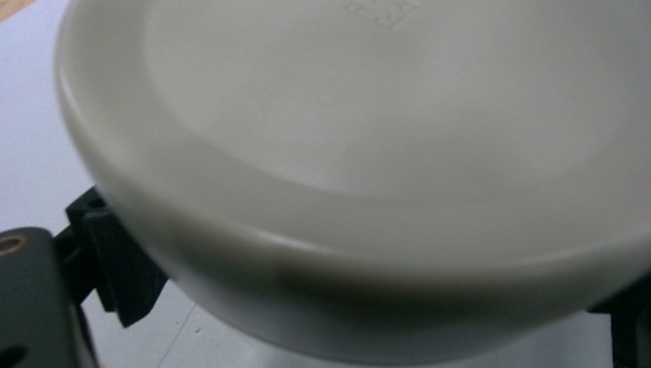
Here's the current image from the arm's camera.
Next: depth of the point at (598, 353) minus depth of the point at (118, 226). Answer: With the point at (118, 226) set to zero depth, the point at (598, 353) sits at 89 millimetres.
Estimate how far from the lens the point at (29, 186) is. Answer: The distance between the camera and the point at (29, 186) comes out to 210 millimetres.
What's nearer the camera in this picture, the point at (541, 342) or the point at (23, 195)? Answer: Of the point at (541, 342) and the point at (23, 195), the shallower in depth is the point at (541, 342).
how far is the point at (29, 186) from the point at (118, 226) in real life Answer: Measured point to point, the point at (118, 226) and the point at (29, 186) are 197 millimetres apart.
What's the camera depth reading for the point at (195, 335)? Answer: The estimated depth of the point at (195, 335) from the camera is 166 millimetres.
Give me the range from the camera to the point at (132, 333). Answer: The depth of the point at (132, 333) is 166 millimetres.
